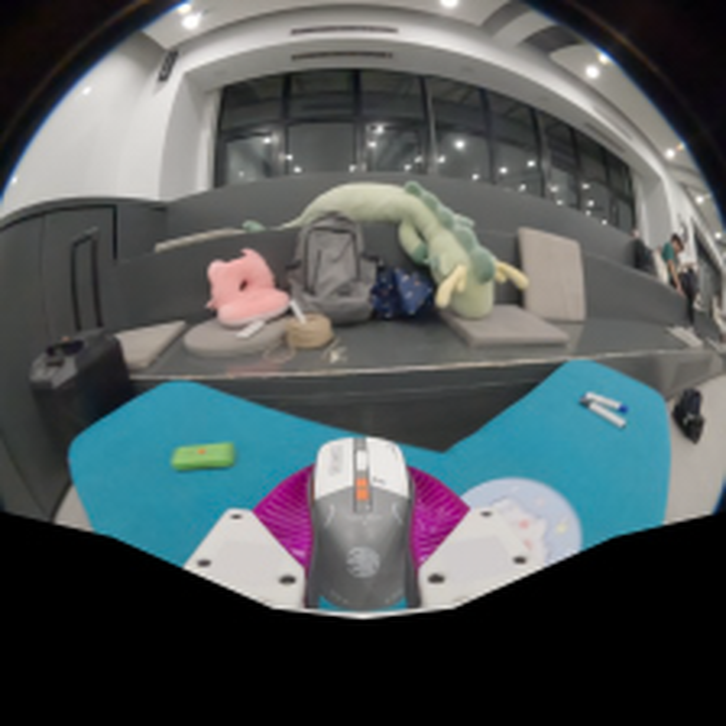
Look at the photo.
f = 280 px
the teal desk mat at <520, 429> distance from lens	46.8 cm
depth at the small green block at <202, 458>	37.8 cm
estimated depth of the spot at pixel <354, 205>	112.8 cm
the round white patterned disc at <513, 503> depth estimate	30.5 cm
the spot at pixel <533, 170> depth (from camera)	222.2 cm
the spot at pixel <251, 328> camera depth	89.5 cm
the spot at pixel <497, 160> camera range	219.3 cm
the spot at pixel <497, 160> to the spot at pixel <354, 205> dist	234.2 cm
